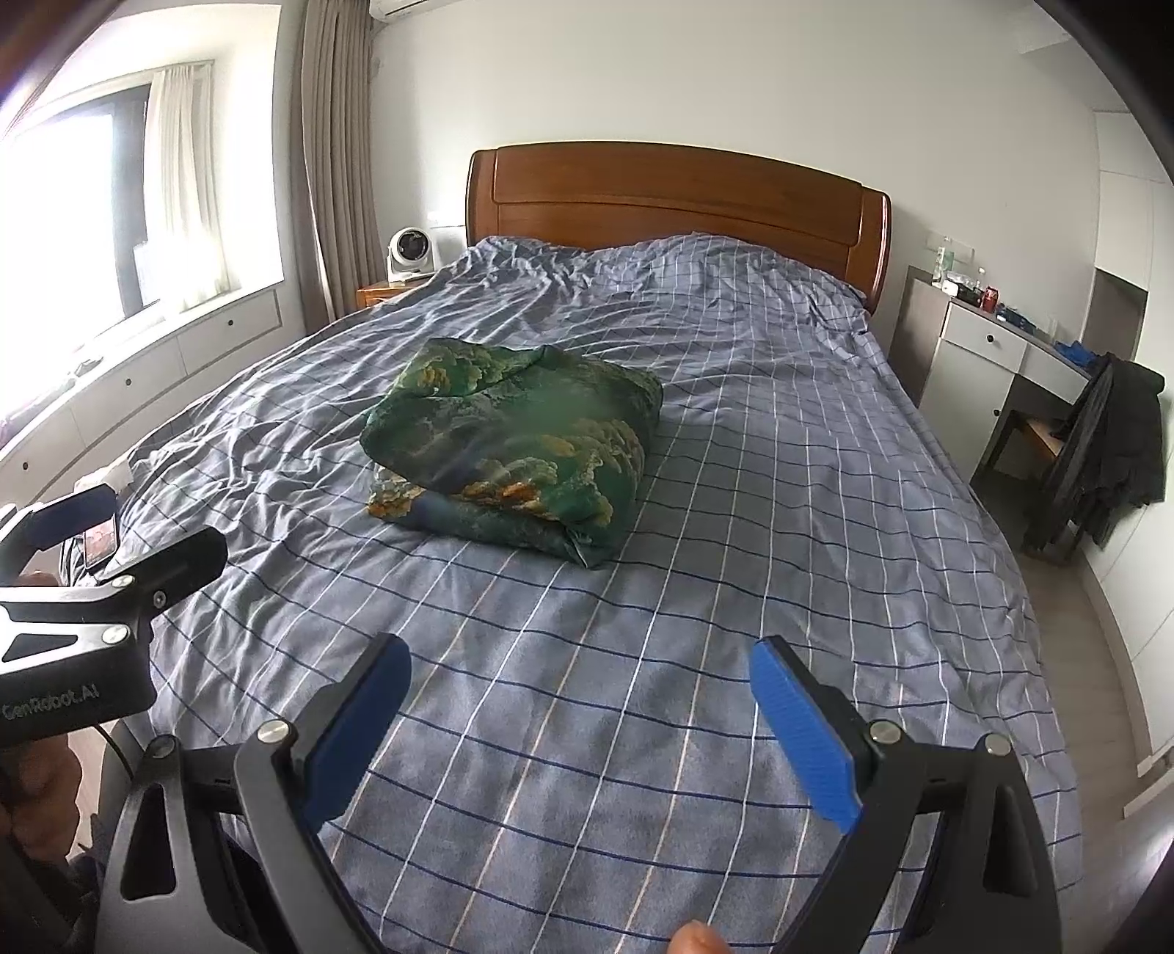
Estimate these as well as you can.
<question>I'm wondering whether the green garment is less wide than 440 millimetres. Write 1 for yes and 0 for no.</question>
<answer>1</answer>
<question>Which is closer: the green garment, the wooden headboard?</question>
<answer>the green garment</answer>
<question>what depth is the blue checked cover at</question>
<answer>approx. 248 millimetres</answer>
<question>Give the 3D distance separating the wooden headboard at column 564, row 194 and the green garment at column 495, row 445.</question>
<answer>approx. 1654 millimetres</answer>
